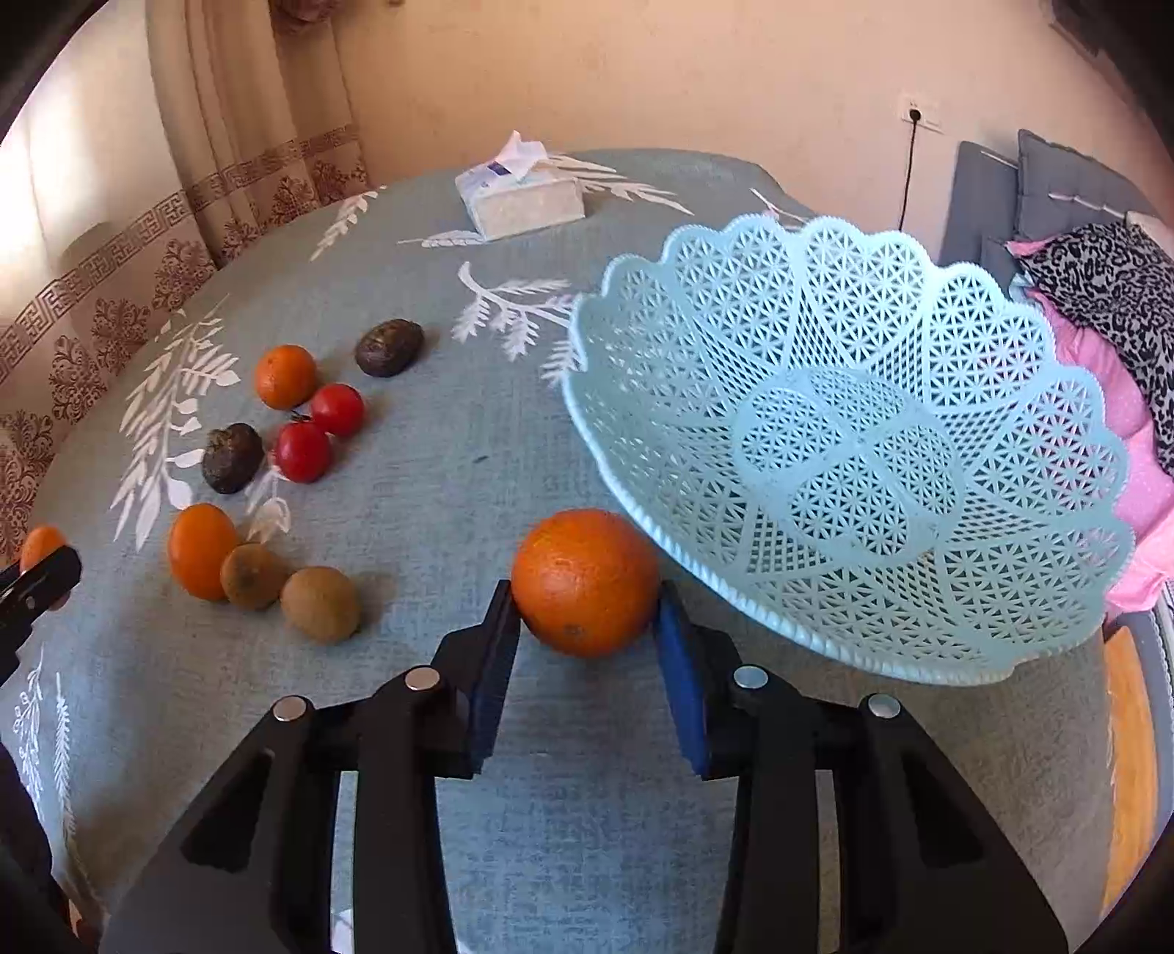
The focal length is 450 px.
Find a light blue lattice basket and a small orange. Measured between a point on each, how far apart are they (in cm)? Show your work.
Light blue lattice basket: pixel (866, 445), depth: about 15.7 cm
Small orange: pixel (585, 577), depth: about 10.2 cm
Offset across the image: about 12.0 cm
Depth offset = 15.7 - 10.2 = 5.5 cm
Total distance = sqrt(offset across the image^2 + depth offset^2) = sqrt(12.0^2 + 5.5^2) = 13.2 cm
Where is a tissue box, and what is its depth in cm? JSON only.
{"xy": [548, 197], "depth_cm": 32.2}
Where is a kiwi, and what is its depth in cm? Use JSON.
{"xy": [320, 601], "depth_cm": 12.6}
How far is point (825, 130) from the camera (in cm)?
79.1
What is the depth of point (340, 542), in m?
0.16
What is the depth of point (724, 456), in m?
0.17
